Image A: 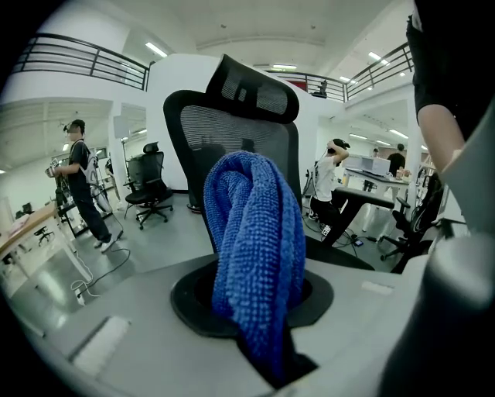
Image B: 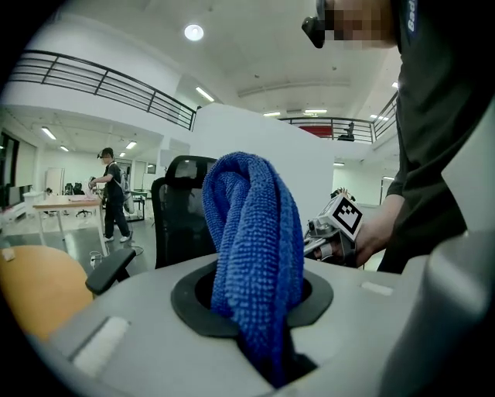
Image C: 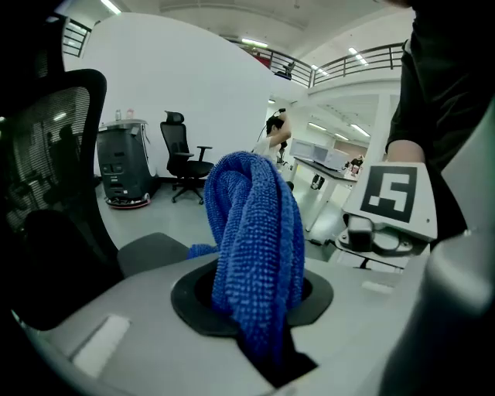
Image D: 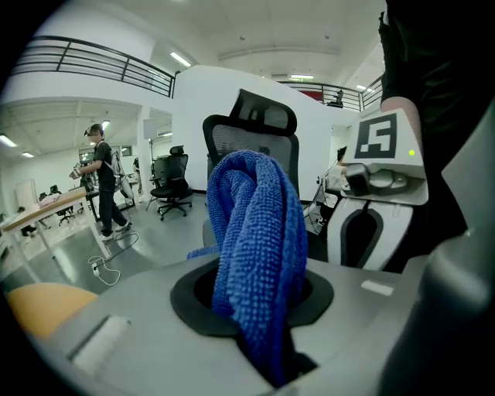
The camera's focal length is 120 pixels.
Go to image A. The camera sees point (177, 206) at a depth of 202 cm.
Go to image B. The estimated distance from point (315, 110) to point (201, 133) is 608 cm.
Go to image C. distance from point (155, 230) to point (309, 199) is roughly 255 cm
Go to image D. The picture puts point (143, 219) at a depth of 163 cm.
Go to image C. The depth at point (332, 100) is 237 cm.
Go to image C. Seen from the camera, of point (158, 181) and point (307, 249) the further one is point (158, 181).
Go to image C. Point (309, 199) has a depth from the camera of 222 cm.
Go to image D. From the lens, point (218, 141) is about 41 cm away.
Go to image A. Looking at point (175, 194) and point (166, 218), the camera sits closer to point (166, 218).
